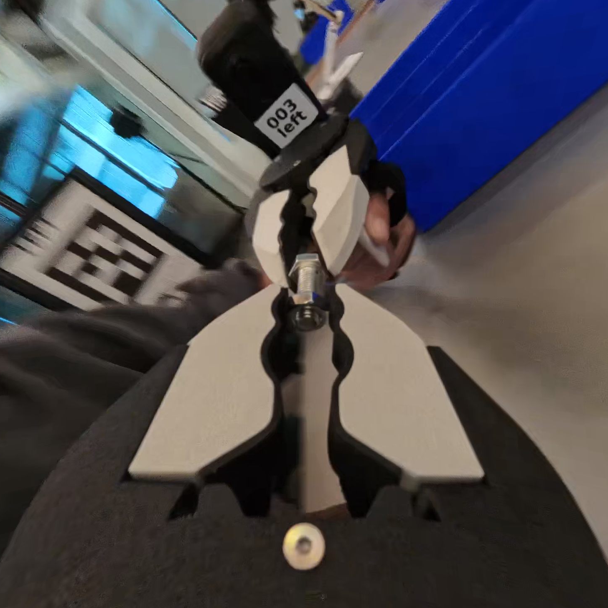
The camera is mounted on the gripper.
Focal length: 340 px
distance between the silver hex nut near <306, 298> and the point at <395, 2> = 138.3cm
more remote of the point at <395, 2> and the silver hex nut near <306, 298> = the point at <395, 2>
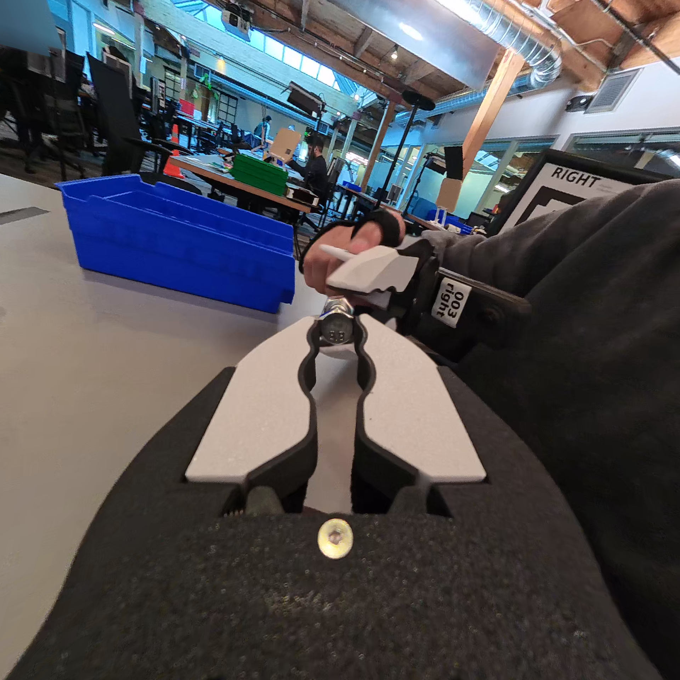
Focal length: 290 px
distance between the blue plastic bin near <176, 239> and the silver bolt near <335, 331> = 34.2cm
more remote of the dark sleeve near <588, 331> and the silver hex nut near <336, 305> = the dark sleeve
